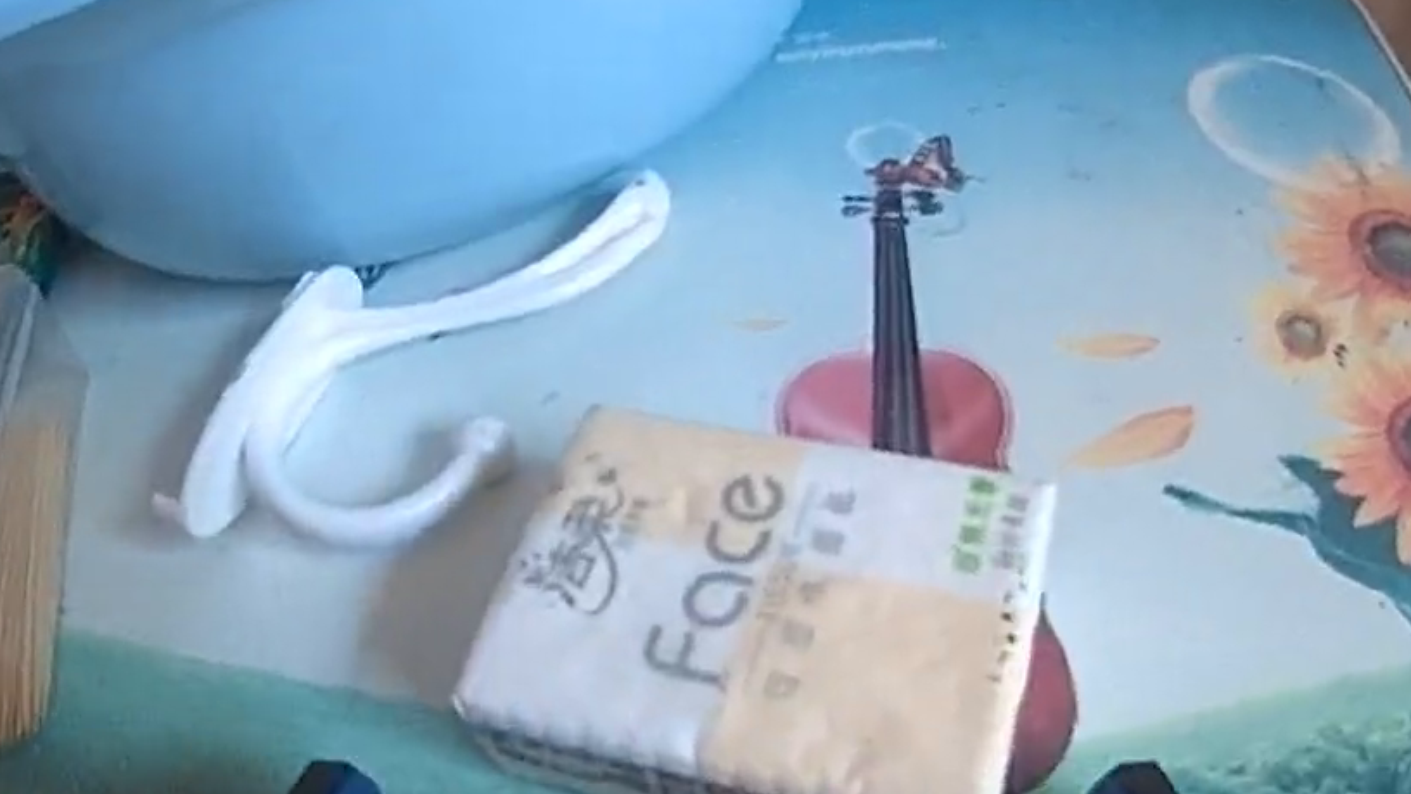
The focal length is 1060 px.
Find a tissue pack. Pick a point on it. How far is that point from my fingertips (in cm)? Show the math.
Where the fingertips would meet: pixel (742, 777), depth ≈ 12.9 cm
Tissue pack: pixel (773, 642), depth ≈ 11.5 cm
Ahead = object depth - fingertip depth = 11.5 - 12.9 = -1.4 cm
Right of the fingertips ≈ 0.3 cm
Down from the fingertips ≈ -1.9 cm
Straight-line distance = √(ahead² + right² + down²) = √((-1.4)² + 0.3² + (-1.9)²) = 2.4 cm
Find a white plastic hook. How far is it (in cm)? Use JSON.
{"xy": [274, 397], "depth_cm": 15.8}
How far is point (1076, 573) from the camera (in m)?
0.14
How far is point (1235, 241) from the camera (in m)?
0.17
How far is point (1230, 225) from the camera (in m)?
0.18
